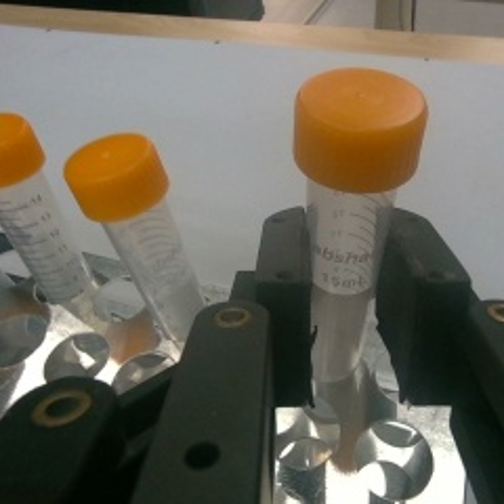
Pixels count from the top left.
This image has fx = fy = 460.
Question: Would cropping away the right half of the photo leave the orange-capped tube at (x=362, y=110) in it?
Answer: no

Question: From the camera's view, to catch the orange screw cap at (x=114, y=173) before it topples sideways into the orange-capped tube, put the support on its right or left side?
Answer: right

Question: Should a planner that only sees the right half of the picture be able to grasp the orange screw cap at (x=114, y=173)?
Answer: no

Question: Does the orange screw cap at (x=114, y=173) fall short of being as close to the camera as the orange-capped tube?
Answer: yes

Question: Relative to the orange screw cap at (x=114, y=173), does the orange-capped tube belong to the background or the foreground of the shot?
Answer: the foreground

